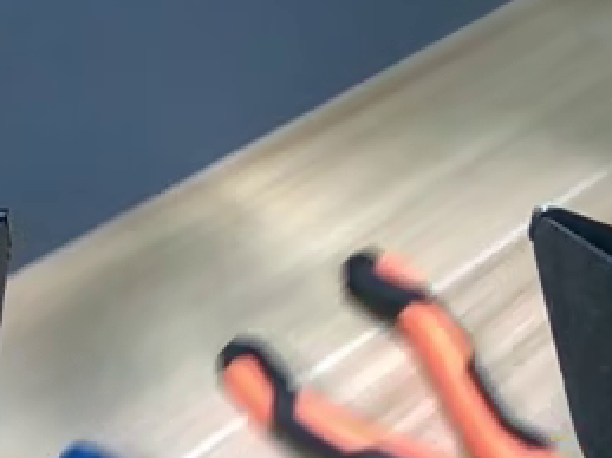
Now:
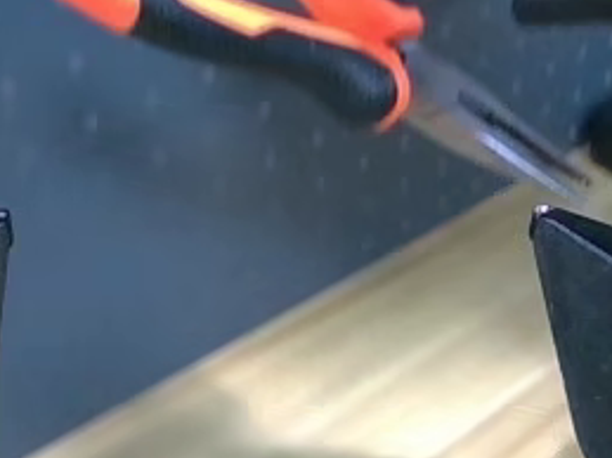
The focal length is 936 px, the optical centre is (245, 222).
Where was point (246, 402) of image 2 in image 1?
[257, 215]
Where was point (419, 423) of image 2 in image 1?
[459, 234]
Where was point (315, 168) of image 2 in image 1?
out of view
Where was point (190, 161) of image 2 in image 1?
out of view
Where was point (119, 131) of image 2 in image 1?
out of view
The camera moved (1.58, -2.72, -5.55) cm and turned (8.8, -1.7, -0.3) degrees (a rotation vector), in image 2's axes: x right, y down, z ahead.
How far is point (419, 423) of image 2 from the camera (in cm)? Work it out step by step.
Same point in image 1: (459, 234)
Lens distortion: small
Without the rotation = (459, 234) rotated by (-8.8, 1.7, 0.3) degrees = (491, 381)
Disparity in x = 491 - 419 = 72 px
Pixels from centre = 491 - 245 = 246 px
Depth = (focal length * move right - pixels from centre * move ahead) / disparity = (936 * 1.58 - 246 * (-5.55)) / 72 = (1478.88 - (-1365.3)) / 72 = 2844.18 / 72 = 39.5 cm
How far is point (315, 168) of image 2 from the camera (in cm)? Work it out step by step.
Same point in image 1: out of view, so can't triangulate
Depth ~ 40.9 cm
